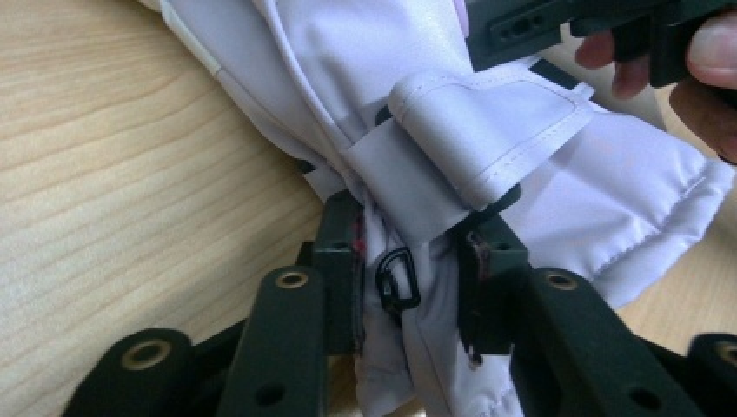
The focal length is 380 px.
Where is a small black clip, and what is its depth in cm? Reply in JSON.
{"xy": [395, 304], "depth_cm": 8.9}
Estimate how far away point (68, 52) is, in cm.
11.9
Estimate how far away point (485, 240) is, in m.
0.079
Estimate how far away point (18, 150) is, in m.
0.102
